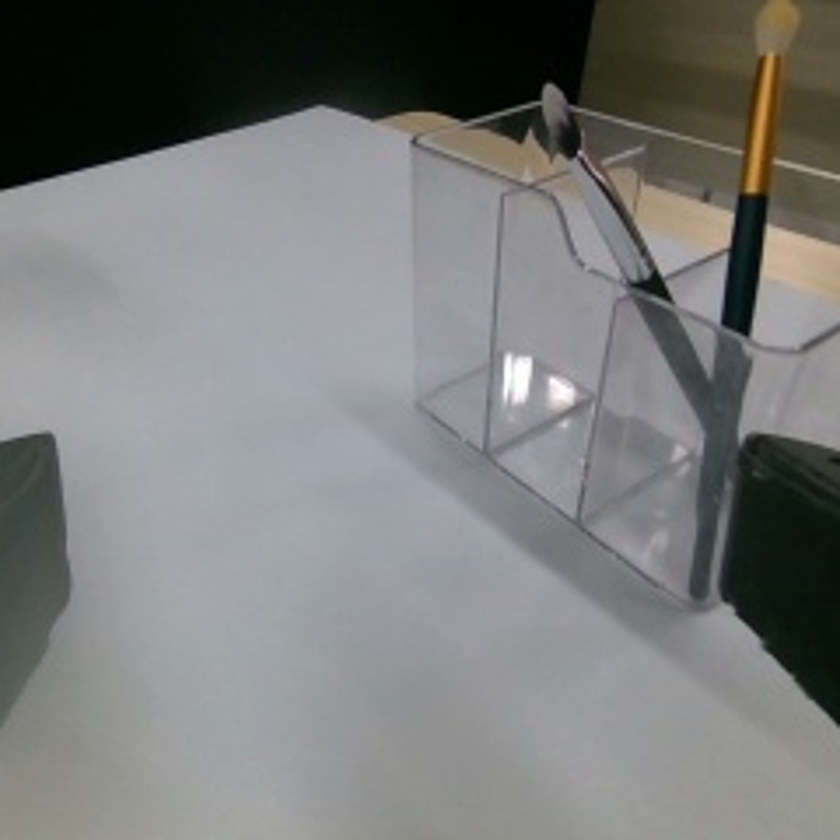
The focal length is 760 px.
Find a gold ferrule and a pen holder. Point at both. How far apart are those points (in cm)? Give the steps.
Gold ferrule: at (768, 64), depth ≈ 19.2 cm
Pen holder: at (582, 376), depth ≈ 20.3 cm
Difference in the image plane ≈ 9.0 cm
Depth difference = 20.3 - 19.2 = 1.1 cm
Distance = √(difference in the image plane² + depth difference²) = √(9.0² + 1.1²) = 9.1 cm
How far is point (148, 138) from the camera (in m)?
1.056
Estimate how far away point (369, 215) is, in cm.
43.3
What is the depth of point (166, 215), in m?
0.456
